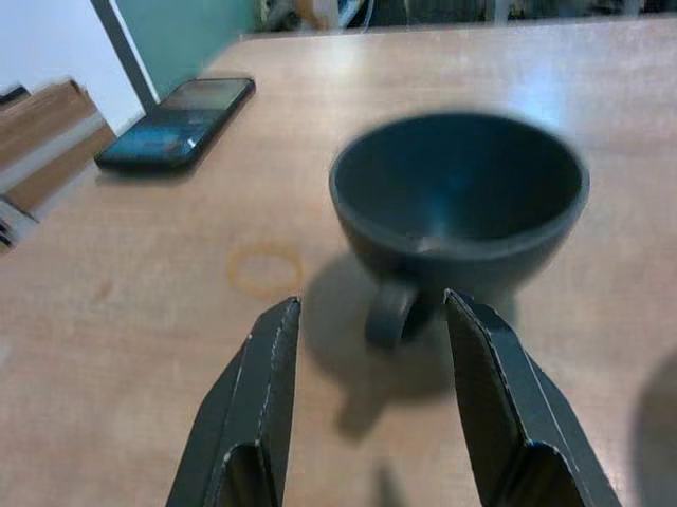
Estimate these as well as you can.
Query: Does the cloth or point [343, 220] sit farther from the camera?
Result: The camera can't see the cloth from here.
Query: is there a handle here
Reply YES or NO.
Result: YES
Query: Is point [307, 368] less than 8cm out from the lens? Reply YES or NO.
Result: NO
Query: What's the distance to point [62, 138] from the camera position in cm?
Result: Looks like 72.2cm.
